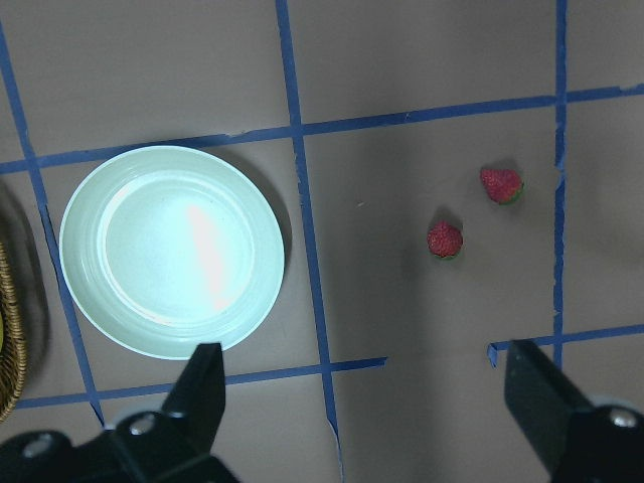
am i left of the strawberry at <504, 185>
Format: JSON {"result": true}
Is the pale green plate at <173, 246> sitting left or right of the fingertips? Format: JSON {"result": "left"}
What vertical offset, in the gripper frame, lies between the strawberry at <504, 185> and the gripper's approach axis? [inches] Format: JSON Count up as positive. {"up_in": 1.3}
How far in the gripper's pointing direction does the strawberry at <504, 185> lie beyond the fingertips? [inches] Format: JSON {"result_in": 10.5}
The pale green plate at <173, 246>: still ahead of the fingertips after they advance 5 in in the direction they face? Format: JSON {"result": true}
